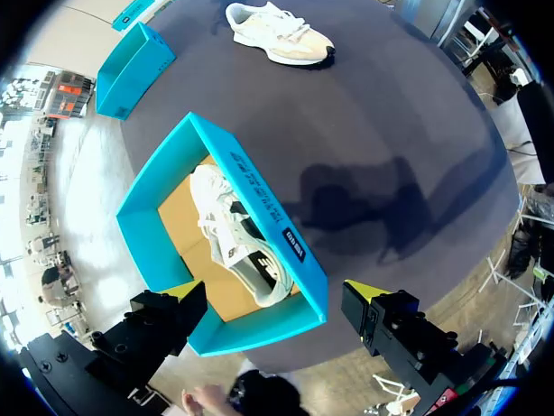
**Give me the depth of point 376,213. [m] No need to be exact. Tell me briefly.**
The distance from the camera to point 376,213 is 0.33 m.

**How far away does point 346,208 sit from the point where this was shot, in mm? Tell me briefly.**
Point 346,208 appears at a camera distance of 342 mm.

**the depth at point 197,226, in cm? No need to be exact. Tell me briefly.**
Point 197,226 sits 42 cm from the camera.

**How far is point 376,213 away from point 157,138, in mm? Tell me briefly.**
The segment joining point 376,213 and point 157,138 has a length of 582 mm.

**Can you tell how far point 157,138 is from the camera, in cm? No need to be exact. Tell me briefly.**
Looking through the camera, point 157,138 is about 44 cm away.

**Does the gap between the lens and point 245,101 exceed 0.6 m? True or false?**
False.

